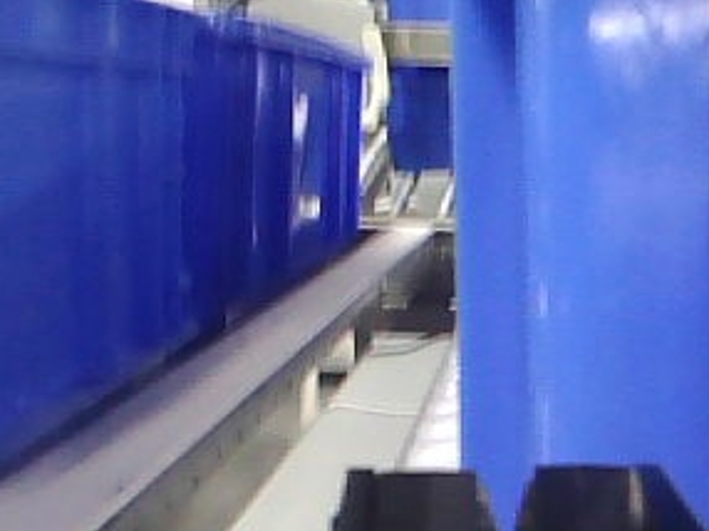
From this vantage point, how far off is the point at (261, 199)? Reply in plain English.

The camera is separated from the point at (261, 199) by 73.3 cm.

Work out how far the point at (529, 462) is from the point at (261, 199). Reply in plain English.

A straight line from the point at (529, 462) to the point at (261, 199) would be 53.4 cm long.

Give me the direct distance from the point at (179, 236) to the point at (655, 284). Reply in plain English.

Straight-line distance, the point at (179, 236) to the point at (655, 284): 42.8 cm.

Checking: how far is the point at (286, 140) from my camera right now? Reply in plain English.

Seen from the camera, the point at (286, 140) lies at a depth of 77.7 cm.

need distance the point at (529, 380) to the point at (529, 160)
Reply in plain English.

distance from the point at (529, 380) to the point at (529, 160) is roughly 3.7 cm

Can you tell how far the point at (529, 160) is from the camera? Reply in plain English.

Relative to the camera, the point at (529, 160) sits at a depth of 18.9 cm.

Is the point at (529, 380) more remote from the camera than the point at (179, 236)? True or false?

False

